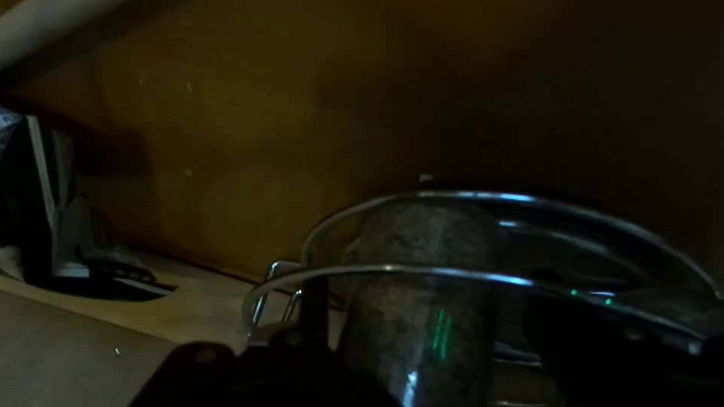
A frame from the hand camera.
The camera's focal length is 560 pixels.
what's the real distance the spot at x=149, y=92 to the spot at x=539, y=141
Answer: 12.3 centimeters.
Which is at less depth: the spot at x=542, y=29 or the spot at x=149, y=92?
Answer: The spot at x=542, y=29.
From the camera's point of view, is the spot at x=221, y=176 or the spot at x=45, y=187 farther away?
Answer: The spot at x=221, y=176.
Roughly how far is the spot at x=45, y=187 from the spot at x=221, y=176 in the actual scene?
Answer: 6.3 centimeters.
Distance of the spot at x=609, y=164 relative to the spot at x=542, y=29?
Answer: 5.1 centimeters.
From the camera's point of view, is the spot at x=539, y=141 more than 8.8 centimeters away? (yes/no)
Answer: Yes.
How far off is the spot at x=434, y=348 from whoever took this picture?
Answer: 14.8 centimeters.
